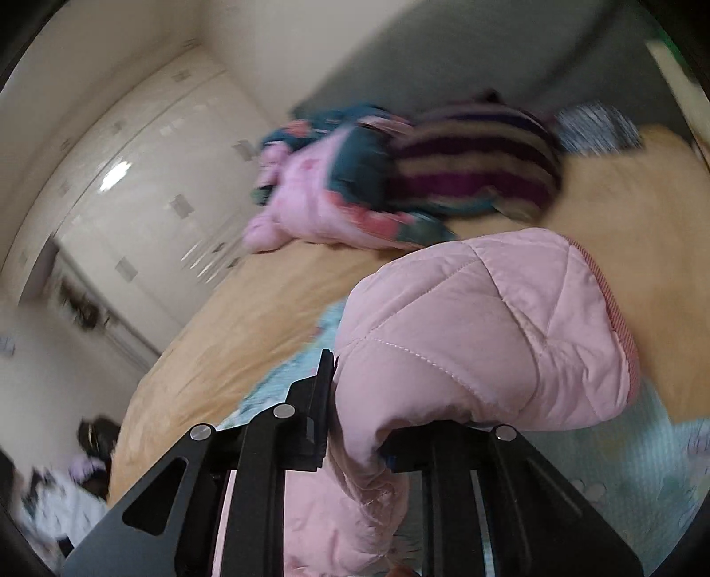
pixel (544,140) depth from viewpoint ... 32.3 centimeters
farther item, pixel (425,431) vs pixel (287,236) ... Pixel (287,236)
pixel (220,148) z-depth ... 206.0 centimeters
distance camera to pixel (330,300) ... 52.1 centimeters
